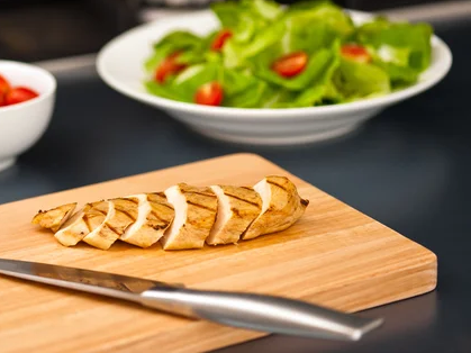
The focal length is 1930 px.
Looking through the camera, the white ceramic dish at [248, 121] is about 1.34m away.
From the camera's viewpoint, the closer of the kitchen knife and the green salad is the kitchen knife.
Comparing the sliced chicken breast at [190, 216] and the surface at [65, 71], the smaller distance from the camera belongs to the sliced chicken breast at [190, 216].
Relative to the camera, the salad bowl rim sits at a depth of 1.32m.
How much farther the surface at [155, 45] is than the surface at [223, 213] from the camera: 0.28m.
The surface at [444, 273] is at a depth of 1.18m.
The 3D distance between the white ceramic dish at [248, 121] and the salad bowl rim at [269, 112] comes to 0.03m.
